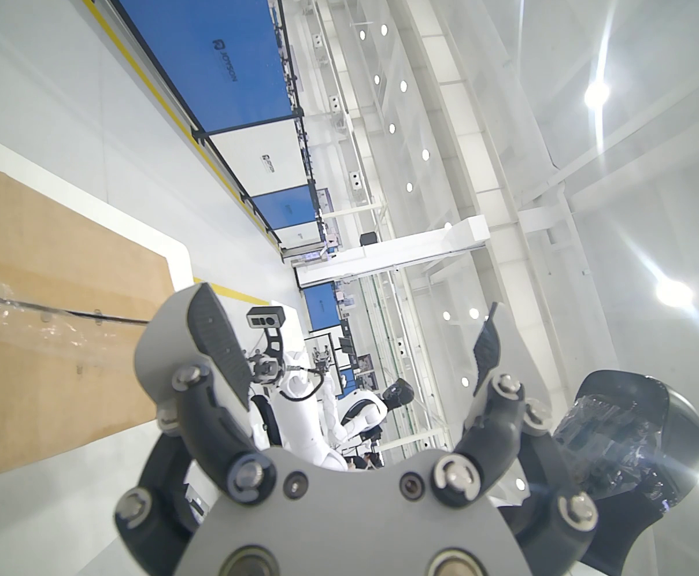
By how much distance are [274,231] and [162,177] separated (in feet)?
11.467

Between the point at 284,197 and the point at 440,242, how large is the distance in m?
3.679

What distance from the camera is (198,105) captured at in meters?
2.531

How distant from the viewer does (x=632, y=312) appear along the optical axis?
12.958 feet

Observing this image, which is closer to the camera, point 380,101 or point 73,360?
point 73,360

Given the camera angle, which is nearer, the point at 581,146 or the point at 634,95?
the point at 634,95

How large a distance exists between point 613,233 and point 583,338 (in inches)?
80.94

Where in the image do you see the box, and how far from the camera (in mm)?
(53, 310), 238 mm

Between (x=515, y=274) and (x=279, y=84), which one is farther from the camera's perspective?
(x=515, y=274)

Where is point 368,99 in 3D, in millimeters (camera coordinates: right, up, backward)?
(517, 5362, -7750)

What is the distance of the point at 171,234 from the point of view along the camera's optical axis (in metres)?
2.011

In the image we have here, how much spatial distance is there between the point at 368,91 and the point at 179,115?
6.894 metres

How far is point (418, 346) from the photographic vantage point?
25.302ft

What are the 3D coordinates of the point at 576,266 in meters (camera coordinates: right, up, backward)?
(4.171, 0.407, -4.870)

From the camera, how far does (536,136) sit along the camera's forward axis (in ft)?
16.175

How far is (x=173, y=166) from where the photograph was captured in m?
2.238

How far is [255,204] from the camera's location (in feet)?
14.478

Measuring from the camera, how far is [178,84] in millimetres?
2285
